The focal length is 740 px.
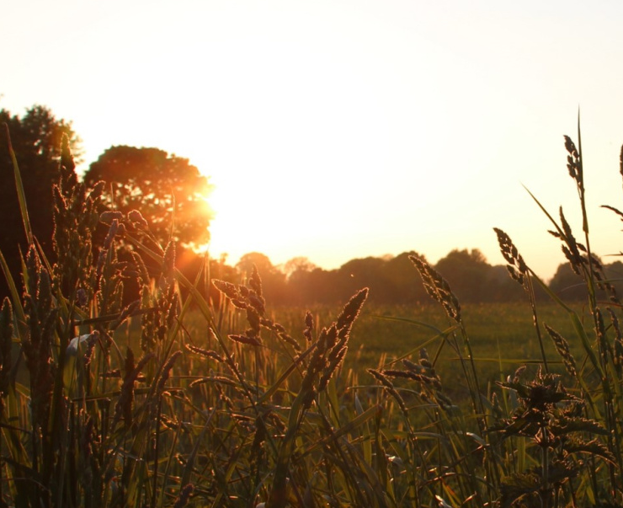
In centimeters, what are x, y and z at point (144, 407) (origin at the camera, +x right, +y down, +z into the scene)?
(-33, 30, 144)

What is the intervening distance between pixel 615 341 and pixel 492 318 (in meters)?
12.4

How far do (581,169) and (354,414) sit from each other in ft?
3.37

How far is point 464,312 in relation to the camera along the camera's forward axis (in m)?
15.0

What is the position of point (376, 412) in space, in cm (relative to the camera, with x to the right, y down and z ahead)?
(14, 34, 158)

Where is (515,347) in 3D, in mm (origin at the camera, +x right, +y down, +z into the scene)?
(2494, 1146, 9079)

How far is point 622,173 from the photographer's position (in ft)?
6.51

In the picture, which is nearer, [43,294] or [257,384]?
[43,294]

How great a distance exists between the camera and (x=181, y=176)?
37.5 m

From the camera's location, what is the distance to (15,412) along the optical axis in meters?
1.76

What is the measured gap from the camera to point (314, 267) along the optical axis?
1259 inches

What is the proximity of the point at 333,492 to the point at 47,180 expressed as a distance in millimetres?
27254

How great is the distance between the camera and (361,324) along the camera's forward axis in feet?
41.9

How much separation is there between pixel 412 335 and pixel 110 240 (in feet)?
34.1

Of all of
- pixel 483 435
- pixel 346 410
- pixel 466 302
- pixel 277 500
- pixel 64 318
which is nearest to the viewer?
pixel 277 500

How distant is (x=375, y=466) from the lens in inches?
70.2

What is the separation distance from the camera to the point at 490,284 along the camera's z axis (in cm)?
3091

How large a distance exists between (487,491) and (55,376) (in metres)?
1.10

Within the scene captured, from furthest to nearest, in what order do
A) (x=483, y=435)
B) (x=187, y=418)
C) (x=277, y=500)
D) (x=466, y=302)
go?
1. (x=466, y=302)
2. (x=187, y=418)
3. (x=483, y=435)
4. (x=277, y=500)

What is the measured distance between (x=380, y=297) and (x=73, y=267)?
27.2 m

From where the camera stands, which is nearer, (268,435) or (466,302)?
(268,435)

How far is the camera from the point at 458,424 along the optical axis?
2.03 m

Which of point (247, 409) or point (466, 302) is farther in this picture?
point (466, 302)
